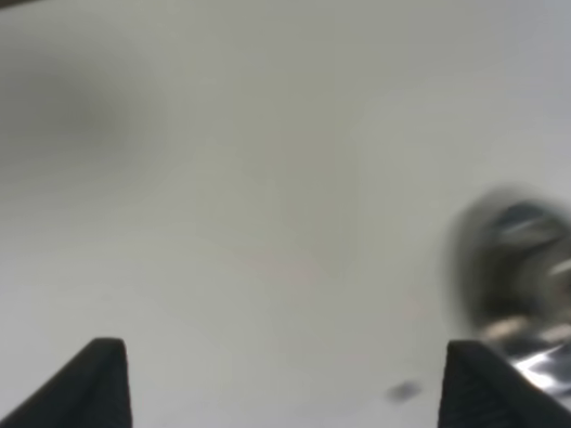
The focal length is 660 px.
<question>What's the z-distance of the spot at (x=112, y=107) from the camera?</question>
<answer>245 mm</answer>
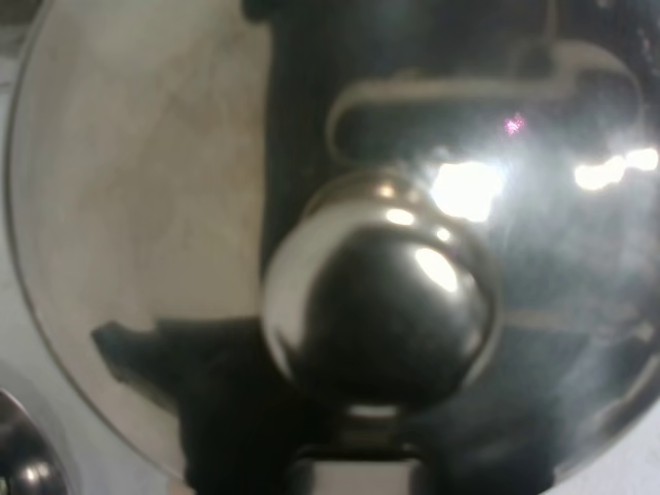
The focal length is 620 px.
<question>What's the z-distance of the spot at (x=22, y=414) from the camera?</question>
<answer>181 mm</answer>
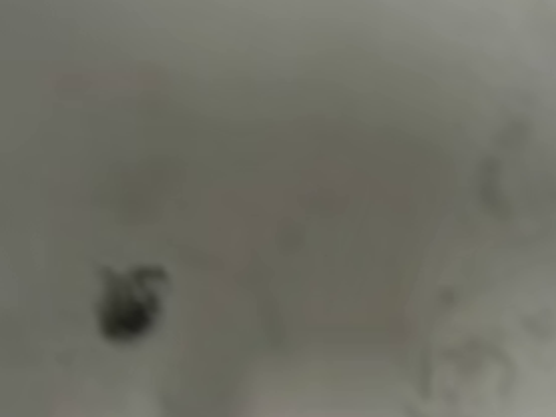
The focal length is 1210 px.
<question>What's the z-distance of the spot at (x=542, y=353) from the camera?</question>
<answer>170 mm</answer>
